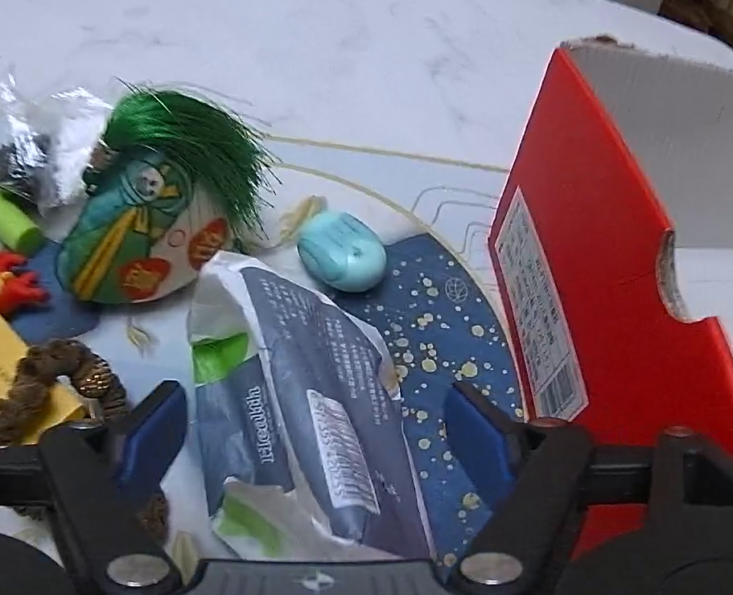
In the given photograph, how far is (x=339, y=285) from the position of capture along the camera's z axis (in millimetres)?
245

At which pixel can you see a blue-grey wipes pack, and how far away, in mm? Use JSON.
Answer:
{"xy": [313, 380], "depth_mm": 153}

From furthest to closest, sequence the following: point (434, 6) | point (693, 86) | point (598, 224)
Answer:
1. point (434, 6)
2. point (693, 86)
3. point (598, 224)

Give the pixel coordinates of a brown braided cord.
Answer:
(49, 374)

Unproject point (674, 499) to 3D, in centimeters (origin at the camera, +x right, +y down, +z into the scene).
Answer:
(4.1, 2.7, 6.9)

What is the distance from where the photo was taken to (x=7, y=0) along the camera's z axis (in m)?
0.38

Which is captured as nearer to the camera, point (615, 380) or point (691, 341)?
point (691, 341)

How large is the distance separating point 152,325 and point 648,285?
0.18 m

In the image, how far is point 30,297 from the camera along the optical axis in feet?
0.72

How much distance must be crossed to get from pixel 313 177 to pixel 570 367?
0.525 ft

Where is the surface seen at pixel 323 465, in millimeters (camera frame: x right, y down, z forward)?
(-10, 40, 138)

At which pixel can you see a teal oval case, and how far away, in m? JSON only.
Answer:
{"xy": [341, 249], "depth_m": 0.243}

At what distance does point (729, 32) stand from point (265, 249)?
2984mm

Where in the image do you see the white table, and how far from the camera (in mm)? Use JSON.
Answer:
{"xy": [160, 3], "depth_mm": 389}

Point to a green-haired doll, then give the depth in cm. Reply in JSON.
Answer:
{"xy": [154, 212], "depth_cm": 20.3}

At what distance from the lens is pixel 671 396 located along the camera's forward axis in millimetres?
141

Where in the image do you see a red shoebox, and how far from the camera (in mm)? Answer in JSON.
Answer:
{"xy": [587, 236], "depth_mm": 187}

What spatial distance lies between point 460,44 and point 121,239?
29.0cm

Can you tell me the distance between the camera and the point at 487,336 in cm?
25.1

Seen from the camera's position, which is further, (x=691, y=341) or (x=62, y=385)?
(x=62, y=385)

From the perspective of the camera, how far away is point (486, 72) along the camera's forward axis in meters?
0.38

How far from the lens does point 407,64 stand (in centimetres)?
37.0

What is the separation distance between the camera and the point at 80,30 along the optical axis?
0.36m
